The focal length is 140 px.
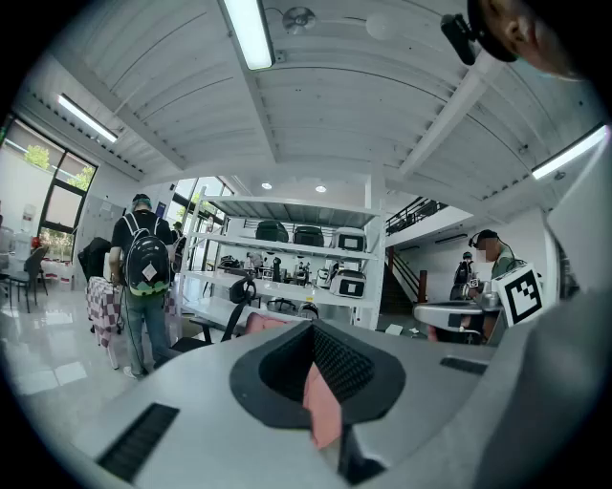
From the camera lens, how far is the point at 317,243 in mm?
1435

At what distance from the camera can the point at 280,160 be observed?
1.98m

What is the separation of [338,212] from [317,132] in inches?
42.82

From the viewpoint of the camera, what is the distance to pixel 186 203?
14.477 ft

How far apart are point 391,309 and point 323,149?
467.0 centimetres

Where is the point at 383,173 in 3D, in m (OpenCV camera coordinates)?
(1.065, -1.038, 1.790)

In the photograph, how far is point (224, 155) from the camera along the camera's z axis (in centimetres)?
203.8

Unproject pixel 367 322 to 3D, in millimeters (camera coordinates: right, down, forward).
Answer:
(677, 877, 1487)

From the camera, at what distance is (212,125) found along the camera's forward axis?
1421mm

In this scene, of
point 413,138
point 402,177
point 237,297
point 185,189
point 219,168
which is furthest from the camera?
point 185,189

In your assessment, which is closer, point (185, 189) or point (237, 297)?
point (237, 297)

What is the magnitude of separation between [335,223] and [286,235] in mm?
628

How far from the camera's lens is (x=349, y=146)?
5.458ft

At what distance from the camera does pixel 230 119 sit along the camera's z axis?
137.1 centimetres

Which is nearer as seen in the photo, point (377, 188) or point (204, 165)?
point (377, 188)

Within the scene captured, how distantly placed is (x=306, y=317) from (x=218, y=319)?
3.449 ft

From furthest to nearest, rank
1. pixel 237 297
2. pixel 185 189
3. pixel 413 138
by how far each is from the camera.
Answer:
pixel 185 189 > pixel 413 138 > pixel 237 297

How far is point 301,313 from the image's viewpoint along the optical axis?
71.73 inches

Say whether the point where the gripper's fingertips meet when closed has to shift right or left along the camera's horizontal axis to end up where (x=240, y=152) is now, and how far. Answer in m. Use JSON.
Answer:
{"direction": "left", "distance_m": 1.121}

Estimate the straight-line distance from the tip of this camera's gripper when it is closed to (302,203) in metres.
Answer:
1.27

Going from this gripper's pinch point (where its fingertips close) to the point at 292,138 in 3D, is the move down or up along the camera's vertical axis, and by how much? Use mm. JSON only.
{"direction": "up", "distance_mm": 1492}

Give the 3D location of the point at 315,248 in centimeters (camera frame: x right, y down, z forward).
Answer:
(5.4, 2.1, 122.6)

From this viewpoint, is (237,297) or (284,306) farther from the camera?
(284,306)

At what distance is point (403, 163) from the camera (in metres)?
1.71

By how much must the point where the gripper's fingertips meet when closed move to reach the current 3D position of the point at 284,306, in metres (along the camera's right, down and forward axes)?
(-0.564, 1.324, 3.047)

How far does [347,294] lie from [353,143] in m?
1.83

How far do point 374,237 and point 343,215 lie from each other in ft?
1.33
